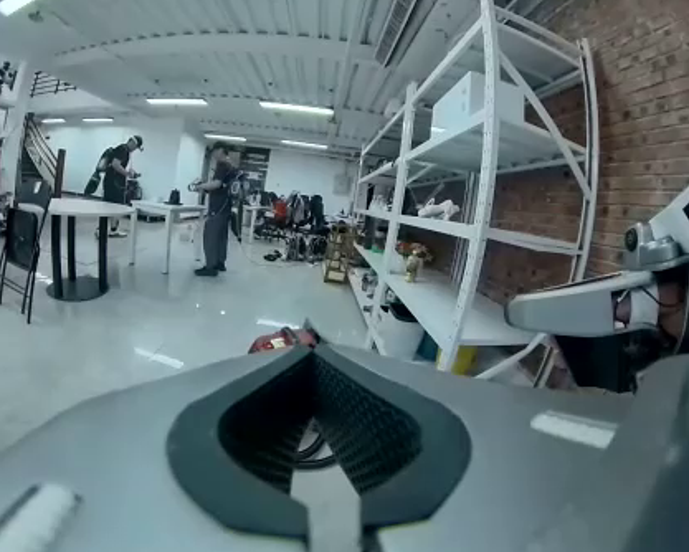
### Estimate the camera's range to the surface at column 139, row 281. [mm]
2033

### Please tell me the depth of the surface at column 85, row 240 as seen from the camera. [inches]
98

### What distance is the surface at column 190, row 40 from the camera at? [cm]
179

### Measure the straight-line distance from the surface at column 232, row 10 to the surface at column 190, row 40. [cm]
77

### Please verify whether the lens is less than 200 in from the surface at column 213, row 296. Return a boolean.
true

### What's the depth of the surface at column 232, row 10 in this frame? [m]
1.49

